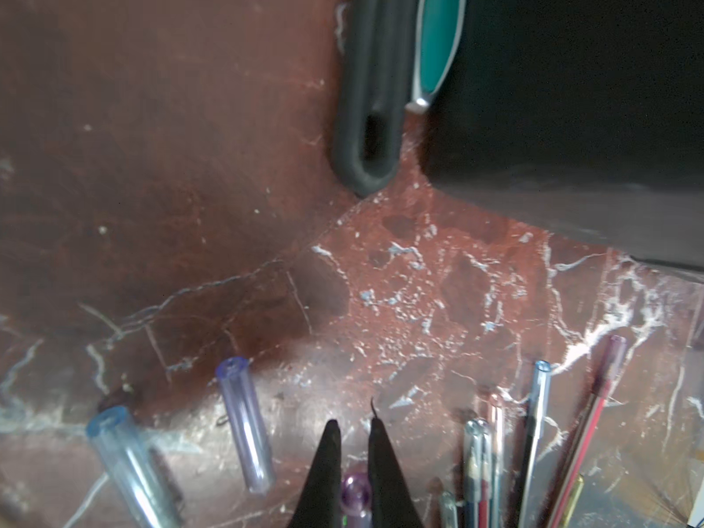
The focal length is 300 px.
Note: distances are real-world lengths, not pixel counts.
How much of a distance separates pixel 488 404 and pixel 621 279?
15.3 cm

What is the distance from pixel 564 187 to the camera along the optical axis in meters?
0.073

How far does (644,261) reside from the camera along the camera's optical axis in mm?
216

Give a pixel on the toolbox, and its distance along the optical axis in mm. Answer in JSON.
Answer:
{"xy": [595, 137], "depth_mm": 65}

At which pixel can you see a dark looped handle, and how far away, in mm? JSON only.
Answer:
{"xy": [366, 115], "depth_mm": 94}

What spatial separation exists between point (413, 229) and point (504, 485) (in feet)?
0.611

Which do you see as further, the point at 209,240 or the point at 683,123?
the point at 209,240

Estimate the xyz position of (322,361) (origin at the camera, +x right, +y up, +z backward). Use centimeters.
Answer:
(-1.2, -3.7, -11.8)

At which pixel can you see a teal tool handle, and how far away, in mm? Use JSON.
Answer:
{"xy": [436, 45], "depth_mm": 102}

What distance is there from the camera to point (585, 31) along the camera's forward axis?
69 millimetres

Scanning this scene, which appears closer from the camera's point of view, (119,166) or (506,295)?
(119,166)

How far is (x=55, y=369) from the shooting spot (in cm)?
8.1

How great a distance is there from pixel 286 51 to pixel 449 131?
60 millimetres

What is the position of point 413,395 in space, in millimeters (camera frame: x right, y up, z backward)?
(30, -60, -145)

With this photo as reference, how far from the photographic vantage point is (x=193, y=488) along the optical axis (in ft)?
0.341

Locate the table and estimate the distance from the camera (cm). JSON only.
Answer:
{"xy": [114, 206], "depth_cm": 8.0}

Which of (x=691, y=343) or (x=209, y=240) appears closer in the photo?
(x=209, y=240)

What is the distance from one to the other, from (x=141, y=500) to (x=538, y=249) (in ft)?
0.670

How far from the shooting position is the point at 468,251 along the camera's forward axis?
145 mm

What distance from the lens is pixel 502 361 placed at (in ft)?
0.569

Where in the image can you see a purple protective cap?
(354,492)

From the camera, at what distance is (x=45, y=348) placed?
0.079 meters
